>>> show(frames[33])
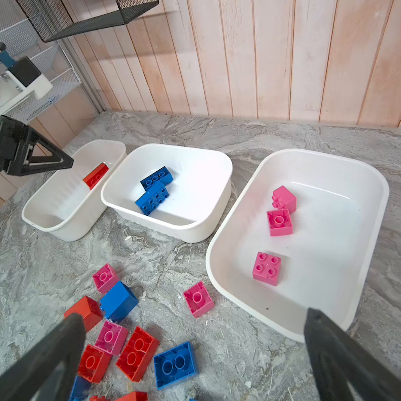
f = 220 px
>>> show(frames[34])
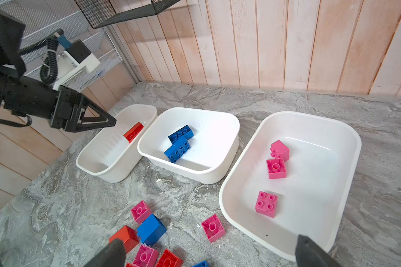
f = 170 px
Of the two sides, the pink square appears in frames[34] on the right.
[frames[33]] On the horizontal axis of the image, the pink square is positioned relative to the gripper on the right.
